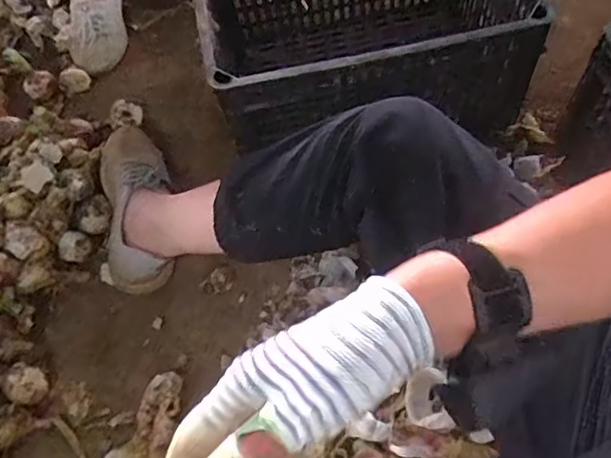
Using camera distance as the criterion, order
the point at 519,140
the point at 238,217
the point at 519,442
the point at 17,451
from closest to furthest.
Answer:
the point at 519,442, the point at 238,217, the point at 17,451, the point at 519,140

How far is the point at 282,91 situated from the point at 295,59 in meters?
0.251

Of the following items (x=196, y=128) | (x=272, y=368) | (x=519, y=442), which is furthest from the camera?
(x=196, y=128)

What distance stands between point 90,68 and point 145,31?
0.114 meters

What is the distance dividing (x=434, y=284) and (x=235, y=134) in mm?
445

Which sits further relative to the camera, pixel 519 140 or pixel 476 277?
pixel 519 140

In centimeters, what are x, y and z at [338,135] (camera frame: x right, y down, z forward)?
(3.2, -8.9, 52.5)

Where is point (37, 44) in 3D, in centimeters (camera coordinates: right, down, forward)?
(-45.7, -31.6, 96.4)

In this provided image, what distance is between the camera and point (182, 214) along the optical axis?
2.307ft

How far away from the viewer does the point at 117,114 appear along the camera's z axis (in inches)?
32.91

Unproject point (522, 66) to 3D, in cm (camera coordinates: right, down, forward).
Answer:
(28.2, -21.1, 70.6)

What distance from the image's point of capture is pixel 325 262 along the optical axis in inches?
29.53

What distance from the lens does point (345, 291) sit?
72.9 cm

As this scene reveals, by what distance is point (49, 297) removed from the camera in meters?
0.770

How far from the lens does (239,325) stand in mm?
743

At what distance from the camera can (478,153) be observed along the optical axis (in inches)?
20.02

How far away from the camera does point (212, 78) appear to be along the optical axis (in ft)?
2.109

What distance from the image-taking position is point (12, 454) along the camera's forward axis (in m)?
0.698

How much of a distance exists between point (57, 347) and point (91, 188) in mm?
212

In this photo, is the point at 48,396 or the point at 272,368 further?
the point at 48,396

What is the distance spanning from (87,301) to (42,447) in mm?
179

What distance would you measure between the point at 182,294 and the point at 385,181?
0.371 metres
